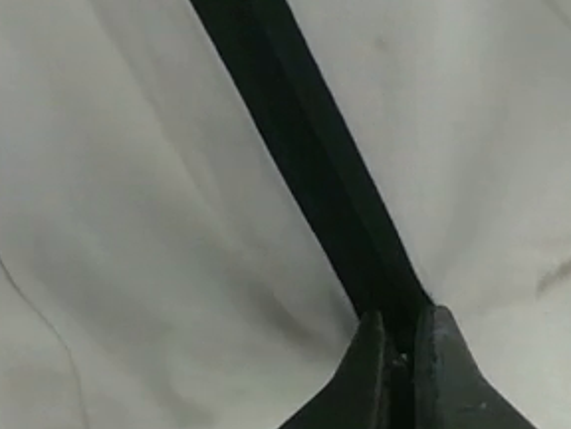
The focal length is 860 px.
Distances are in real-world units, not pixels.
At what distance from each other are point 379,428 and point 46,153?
0.114 metres

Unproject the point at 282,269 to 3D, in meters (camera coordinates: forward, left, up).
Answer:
(0.198, 0.000, -0.012)

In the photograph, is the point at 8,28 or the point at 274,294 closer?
the point at 8,28

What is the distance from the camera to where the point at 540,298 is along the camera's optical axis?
7.84 inches

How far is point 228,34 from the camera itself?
18.3 centimetres

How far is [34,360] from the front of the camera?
19.3 centimetres

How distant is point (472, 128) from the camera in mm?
189

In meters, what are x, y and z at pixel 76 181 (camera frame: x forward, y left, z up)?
(0.187, 0.043, 0.007)

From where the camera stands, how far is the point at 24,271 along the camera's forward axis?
19.0 centimetres

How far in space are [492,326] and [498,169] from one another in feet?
0.124

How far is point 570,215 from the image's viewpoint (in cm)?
19.3

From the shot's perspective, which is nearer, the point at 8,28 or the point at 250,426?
the point at 8,28

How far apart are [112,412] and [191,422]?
1.8 cm

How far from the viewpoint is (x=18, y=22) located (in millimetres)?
179

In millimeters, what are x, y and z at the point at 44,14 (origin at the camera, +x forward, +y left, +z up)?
(179, 47, 40)

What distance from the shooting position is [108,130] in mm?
185

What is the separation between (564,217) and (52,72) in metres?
0.115

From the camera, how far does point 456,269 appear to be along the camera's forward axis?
19.5 cm

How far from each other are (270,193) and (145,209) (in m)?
0.027

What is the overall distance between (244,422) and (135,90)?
7.9 cm
